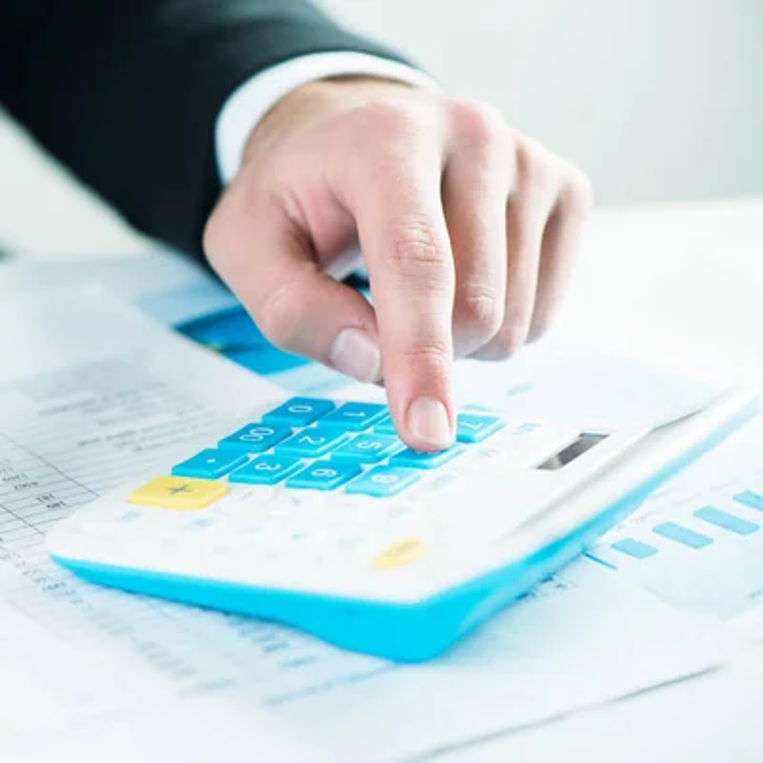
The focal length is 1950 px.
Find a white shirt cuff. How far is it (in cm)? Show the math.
Pixel: (287, 82)
Edges: (216, 128), (403, 63)
Apparent size = √((403 − 216)² + (128 − 63)²) = 198 px
Actual size ≈ 7.3 cm
Depth = focal length × actual size ÷ apparent size = 1950 × 7.3 ÷ 198 = 71.9 cm
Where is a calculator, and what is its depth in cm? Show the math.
Pixel: (380, 515)
Edges: (54, 556), (752, 412)
Apparent size = √((752 − 54)² + (556 − 412)²) = 713 px
Actual size ≈ 18.0 cm
Depth = focal length × actual size ÷ apparent size = 1950 × 18.0 ÷ 713 = 49.2 cm
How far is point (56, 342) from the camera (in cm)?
67.6
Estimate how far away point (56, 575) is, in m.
0.508
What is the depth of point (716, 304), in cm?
71.2
